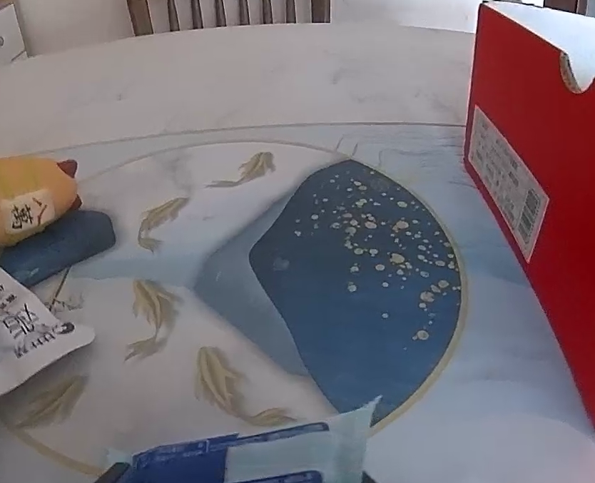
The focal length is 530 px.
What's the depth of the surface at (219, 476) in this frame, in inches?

4.9 inches

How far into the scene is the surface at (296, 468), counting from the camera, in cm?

11.9 centimetres

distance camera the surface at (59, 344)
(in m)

0.201 metres

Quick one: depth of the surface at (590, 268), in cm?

18.7 centimetres

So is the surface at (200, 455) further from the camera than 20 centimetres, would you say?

No

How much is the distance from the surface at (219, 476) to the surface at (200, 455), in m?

0.009 metres

